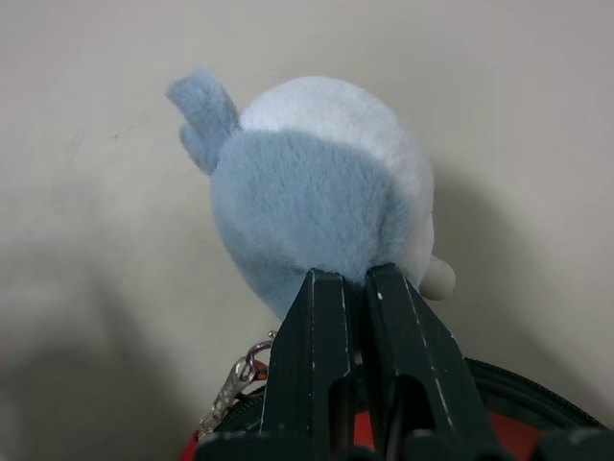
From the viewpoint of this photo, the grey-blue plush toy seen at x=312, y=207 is 8.8 cm away.
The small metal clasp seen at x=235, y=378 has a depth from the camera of 14.2 cm.
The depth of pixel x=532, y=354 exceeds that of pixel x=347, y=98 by 3.5 cm.
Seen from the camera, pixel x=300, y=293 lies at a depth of 8.2 cm.
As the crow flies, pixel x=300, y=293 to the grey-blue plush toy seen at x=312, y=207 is 2.0 cm.
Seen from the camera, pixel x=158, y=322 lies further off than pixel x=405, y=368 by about 10.1 cm.
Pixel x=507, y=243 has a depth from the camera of 14.9 cm.
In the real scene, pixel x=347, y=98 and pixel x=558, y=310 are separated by 11.0 cm, point to point.
